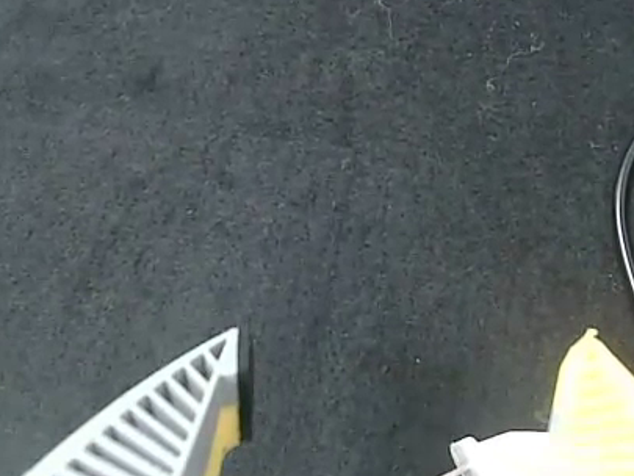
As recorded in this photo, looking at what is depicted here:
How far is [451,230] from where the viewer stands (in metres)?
0.189

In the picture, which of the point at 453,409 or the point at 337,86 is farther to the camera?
the point at 337,86

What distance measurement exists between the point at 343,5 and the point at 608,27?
77 millimetres

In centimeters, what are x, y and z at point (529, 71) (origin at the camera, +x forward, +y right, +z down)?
(20.6, 6.0, -4.7)

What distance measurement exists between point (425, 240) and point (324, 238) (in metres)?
0.026

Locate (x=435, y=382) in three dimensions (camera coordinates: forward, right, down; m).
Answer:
(0.173, 0.029, 0.035)

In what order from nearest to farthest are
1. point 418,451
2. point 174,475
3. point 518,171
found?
point 174,475
point 418,451
point 518,171

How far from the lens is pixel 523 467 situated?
152 mm

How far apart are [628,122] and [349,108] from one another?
75 mm

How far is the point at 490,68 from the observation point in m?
0.208

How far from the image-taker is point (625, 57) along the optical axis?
20.5cm

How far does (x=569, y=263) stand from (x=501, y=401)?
3.9cm

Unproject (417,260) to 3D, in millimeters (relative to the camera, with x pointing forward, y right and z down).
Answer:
(186, 26, 6)

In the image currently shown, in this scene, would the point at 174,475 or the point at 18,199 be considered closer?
the point at 174,475

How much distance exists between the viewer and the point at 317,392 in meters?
0.175

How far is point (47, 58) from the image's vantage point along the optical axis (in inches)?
8.98

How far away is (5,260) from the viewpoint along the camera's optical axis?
19.9 centimetres

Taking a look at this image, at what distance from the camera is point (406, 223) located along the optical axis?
0.627ft

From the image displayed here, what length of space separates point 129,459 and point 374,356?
9.4cm

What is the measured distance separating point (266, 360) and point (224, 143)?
67 millimetres

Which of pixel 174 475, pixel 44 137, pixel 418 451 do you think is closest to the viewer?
pixel 174 475

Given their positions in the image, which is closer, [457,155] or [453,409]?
[453,409]

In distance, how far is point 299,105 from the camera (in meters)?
0.210
